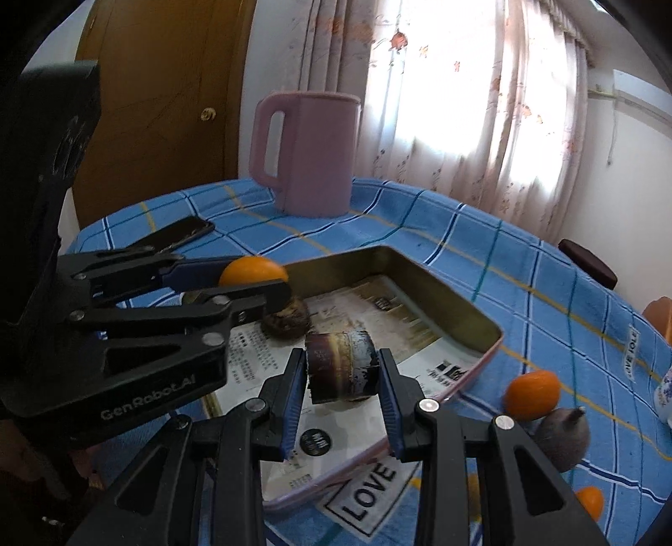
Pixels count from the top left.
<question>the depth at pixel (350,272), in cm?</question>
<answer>25.0 cm</answer>
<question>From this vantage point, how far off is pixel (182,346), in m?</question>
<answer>0.065 m</answer>
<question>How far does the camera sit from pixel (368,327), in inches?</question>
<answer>8.6 in</answer>
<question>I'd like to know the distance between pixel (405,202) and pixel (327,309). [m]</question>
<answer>0.294 m</answer>
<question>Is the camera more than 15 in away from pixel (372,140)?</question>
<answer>Yes</answer>
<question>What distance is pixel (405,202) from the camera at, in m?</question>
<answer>0.431 m</answer>
